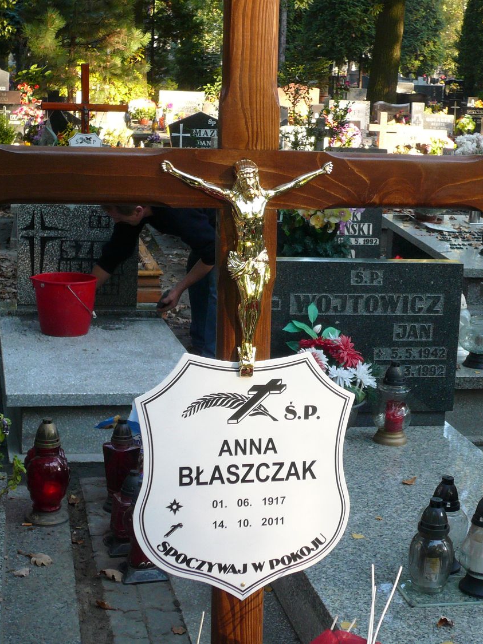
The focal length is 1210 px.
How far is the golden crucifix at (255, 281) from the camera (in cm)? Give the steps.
Opposite edges: (247, 159), (247, 376)
Physical size ≈ 29.3 cm
Apparent size = 376 − 159 = 217 px
Depth = focal length × physical size / apparent size = 1210 × 29.3 / 217 = 163.4 cm
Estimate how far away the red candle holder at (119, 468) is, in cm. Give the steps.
Opposite edges: (118, 418), (107, 510)
Physical size ≈ 32.5 cm
Apparent size = √((118 − 107)² + (510 − 418)²) = 93 px
Depth = focal length × physical size / apparent size = 1210 × 32.5 / 93 = 422.8 cm
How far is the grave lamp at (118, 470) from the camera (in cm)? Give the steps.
Opposite edges: (121, 419), (106, 510)
Physical size ≈ 32.4 cm
Apparent size = √((121 − 106)² + (510 − 419)²) = 92 px
Depth = focal length × physical size / apparent size = 1210 × 32.4 / 92 = 426.1 cm
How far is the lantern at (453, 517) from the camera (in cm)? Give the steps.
Opposite edges: (441, 480), (460, 568)
Physical size ≈ 24.2 cm
Apparent size = √((460 − 441)² + (568 − 480)²) = 90 px
Depth = focal length × physical size / apparent size = 1210 × 24.2 / 90 = 325.4 cm
